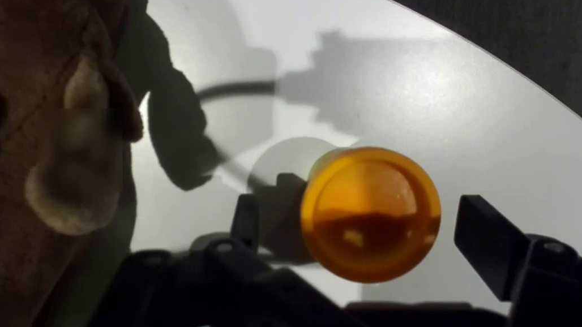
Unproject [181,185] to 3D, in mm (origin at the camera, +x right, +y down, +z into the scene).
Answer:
(-54, 11, 205)

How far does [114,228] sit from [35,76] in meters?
0.09

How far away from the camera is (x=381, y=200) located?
159mm

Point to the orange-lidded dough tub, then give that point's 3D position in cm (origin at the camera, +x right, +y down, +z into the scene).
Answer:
(370,215), at (3.0, 2.0, 16.0)

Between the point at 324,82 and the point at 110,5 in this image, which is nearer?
the point at 110,5

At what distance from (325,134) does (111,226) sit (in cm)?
11.6

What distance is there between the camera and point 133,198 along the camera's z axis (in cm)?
20.4

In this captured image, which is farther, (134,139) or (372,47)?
(372,47)

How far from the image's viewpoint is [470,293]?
0.723 feet

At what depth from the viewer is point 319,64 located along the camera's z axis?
0.20m

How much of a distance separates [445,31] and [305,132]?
8.1cm

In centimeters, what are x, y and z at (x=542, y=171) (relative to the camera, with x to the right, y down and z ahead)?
(12.6, 0.4, 21.1)

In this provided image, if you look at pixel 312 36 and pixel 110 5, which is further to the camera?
pixel 312 36

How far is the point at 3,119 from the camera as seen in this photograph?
0.458ft

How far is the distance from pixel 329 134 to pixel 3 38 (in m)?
0.14

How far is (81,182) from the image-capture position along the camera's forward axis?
12.1cm

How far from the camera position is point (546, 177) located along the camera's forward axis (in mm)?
212

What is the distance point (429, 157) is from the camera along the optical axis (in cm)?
20.8
